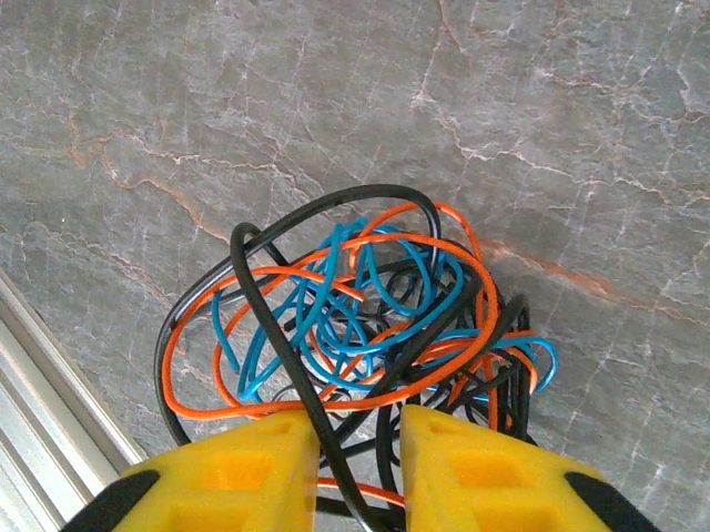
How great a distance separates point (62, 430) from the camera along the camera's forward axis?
0.226 meters

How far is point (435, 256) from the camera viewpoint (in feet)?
0.436

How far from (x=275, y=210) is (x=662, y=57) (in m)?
0.134

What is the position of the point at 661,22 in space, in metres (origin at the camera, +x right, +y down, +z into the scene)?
(0.085, -0.068, 0.121)

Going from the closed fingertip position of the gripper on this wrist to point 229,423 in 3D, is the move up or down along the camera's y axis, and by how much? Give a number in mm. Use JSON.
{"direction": "down", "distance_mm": 35}

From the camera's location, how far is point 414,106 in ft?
0.488

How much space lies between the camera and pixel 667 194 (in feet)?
0.404

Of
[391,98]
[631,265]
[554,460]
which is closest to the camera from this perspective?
[554,460]

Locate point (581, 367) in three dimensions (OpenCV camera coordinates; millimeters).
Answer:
(69, 33, 134)

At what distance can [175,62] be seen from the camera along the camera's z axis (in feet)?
0.610

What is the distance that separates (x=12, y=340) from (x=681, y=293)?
0.307m

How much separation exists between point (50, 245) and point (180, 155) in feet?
0.321

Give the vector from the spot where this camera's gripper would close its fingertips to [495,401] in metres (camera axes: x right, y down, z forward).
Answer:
(0.039, 0.005, 0.032)

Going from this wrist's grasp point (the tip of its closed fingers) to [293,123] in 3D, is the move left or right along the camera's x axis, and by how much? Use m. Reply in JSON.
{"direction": "left", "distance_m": 0.026}

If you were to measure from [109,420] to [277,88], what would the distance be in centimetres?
17.9

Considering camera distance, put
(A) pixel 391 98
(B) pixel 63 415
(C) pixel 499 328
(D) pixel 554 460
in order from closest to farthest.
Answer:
(D) pixel 554 460 < (C) pixel 499 328 < (A) pixel 391 98 < (B) pixel 63 415

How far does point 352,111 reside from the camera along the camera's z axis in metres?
0.157

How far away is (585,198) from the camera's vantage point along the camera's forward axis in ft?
0.430

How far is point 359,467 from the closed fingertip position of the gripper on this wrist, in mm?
83

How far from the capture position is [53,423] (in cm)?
22.8

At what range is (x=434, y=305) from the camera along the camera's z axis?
0.440 feet

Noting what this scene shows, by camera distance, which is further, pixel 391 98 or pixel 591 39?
pixel 391 98

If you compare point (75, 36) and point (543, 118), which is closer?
point (543, 118)

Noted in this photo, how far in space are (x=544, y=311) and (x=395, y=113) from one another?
3.28 inches

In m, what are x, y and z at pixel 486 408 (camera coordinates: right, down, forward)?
(0.039, 0.045, 0.134)

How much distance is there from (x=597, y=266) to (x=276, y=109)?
0.416 ft

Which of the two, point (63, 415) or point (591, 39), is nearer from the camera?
point (591, 39)
